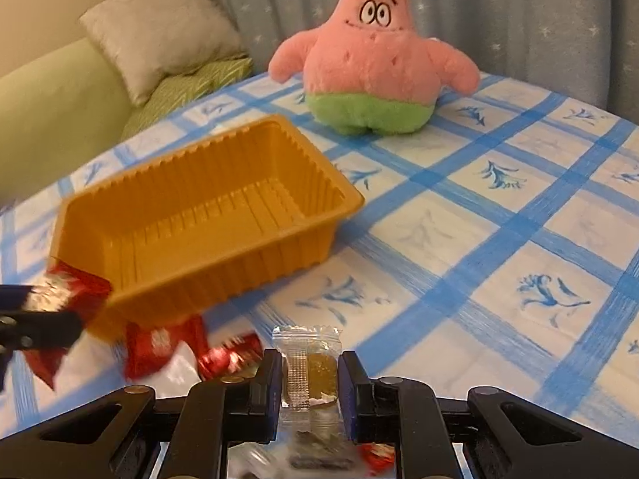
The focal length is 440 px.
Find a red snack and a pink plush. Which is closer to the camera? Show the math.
Red snack: pixel (240, 352), depth ≈ 30.6 cm
Pink plush: pixel (373, 73), depth ≈ 43.7 cm
Comparison: 30.6 < 43.7
Answer: red snack
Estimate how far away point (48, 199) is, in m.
0.59
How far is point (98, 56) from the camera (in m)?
1.22
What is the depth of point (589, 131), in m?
0.47
